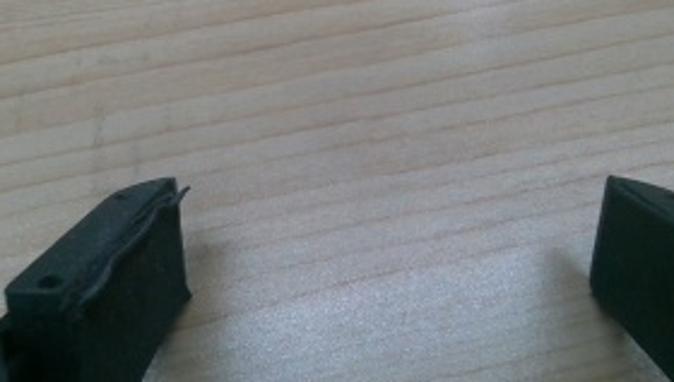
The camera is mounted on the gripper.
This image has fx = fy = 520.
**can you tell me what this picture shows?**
it shows two dark gripper fingers, one on each side, over a bare light wooden surface with visible grain.

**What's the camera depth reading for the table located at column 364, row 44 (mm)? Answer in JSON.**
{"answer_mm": 132}

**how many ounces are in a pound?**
there are 16 ounces in a pound.

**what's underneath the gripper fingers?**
a light wooden surface is under the gripper fingers.

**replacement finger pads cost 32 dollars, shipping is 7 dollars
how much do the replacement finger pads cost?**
the replacement finger pads cost 32 dollars.

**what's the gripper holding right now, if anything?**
it isn't holding anything, there's just an empty gap between its fingers.

